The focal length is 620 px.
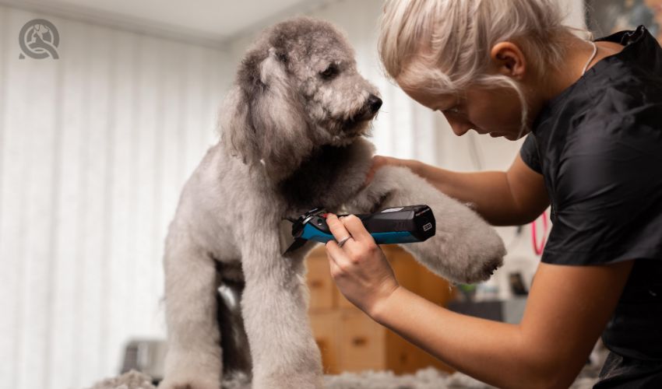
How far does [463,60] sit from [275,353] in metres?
0.50

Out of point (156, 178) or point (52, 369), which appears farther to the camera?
point (156, 178)

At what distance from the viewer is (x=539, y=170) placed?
1.08m

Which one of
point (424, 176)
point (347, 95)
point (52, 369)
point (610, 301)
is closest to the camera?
point (610, 301)

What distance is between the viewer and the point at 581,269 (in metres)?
0.66

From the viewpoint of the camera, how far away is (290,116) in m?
0.93

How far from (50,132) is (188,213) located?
0.73 m

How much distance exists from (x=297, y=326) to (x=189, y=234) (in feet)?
1.05

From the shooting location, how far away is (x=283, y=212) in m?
0.97

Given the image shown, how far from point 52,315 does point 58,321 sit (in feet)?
0.31

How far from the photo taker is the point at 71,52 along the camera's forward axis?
1.00m

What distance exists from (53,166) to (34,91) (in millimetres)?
614

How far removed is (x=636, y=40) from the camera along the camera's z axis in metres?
0.81

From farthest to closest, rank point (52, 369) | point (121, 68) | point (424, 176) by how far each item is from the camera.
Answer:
point (121, 68)
point (52, 369)
point (424, 176)

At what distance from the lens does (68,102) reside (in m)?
1.44

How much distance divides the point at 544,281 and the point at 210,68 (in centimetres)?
145

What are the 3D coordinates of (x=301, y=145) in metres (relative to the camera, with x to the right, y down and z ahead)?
(-0.04, -0.07, 0.93)

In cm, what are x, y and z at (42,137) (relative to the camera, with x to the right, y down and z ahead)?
(-73, -15, 158)

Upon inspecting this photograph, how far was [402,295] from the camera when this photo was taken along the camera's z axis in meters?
0.79

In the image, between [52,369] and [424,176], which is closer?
[424,176]

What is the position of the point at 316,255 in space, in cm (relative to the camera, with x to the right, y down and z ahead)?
(-6, 26, 265)

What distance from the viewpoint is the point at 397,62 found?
0.81 m

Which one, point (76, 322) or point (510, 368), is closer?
point (510, 368)
